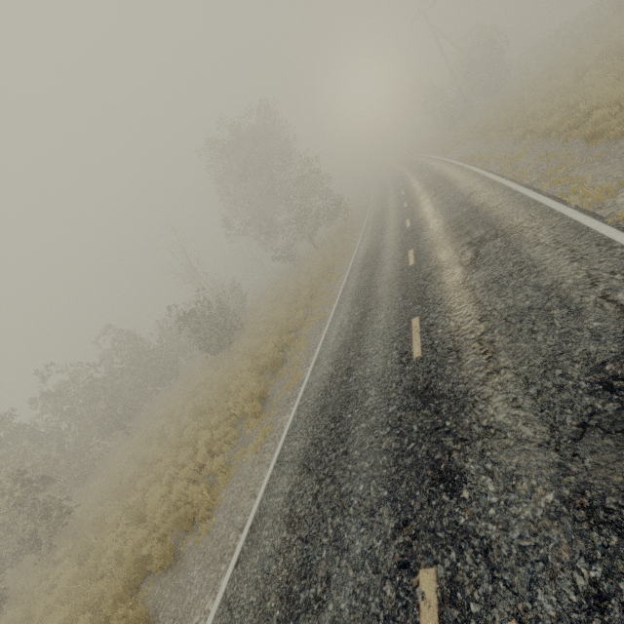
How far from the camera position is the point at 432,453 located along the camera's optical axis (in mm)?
4117

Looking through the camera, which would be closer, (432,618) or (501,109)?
(432,618)

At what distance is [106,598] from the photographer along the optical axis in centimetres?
635

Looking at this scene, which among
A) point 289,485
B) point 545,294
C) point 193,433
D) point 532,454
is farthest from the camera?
point 193,433

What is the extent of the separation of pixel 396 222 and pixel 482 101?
32495 mm

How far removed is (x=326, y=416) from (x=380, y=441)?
1.89 meters

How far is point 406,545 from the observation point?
344 cm

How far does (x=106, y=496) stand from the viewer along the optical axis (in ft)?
45.5

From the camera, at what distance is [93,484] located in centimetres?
1744

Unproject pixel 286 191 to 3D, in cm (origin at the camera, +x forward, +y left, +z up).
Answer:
(2797, 232, 1079)

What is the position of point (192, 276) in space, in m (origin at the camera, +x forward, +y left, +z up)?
(29.50, 11.29, 3.36)

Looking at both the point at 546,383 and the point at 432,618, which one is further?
the point at 546,383

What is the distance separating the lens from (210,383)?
17.4 metres

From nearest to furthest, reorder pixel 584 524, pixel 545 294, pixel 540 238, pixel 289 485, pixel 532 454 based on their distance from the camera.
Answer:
pixel 584 524 < pixel 532 454 < pixel 545 294 < pixel 289 485 < pixel 540 238

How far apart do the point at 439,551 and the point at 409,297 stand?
6.05m

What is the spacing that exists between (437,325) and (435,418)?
95.0 inches

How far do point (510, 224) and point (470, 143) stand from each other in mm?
18570

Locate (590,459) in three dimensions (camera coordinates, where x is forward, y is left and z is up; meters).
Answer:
(2.95, -2.63, -1.40)

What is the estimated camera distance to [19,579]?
12320mm

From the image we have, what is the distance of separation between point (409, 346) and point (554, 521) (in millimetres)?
3917

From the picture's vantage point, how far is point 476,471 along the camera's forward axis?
3.56m

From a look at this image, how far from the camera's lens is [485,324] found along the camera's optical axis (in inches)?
215
